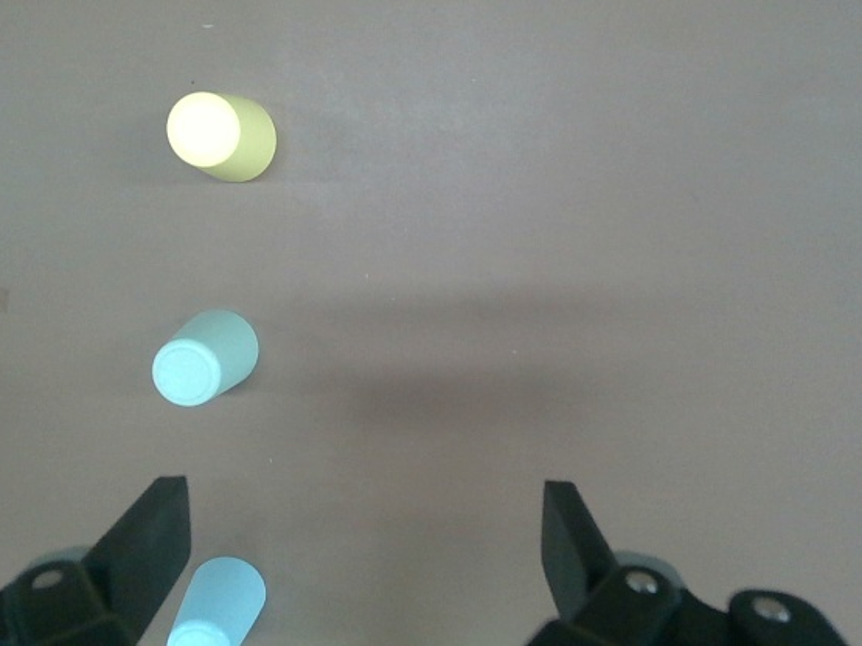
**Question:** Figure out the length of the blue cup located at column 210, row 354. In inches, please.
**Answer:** ~3.8 inches

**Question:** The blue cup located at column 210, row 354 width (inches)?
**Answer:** ~2.5 inches

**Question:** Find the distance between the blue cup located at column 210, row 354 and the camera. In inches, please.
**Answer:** ~19.0 inches

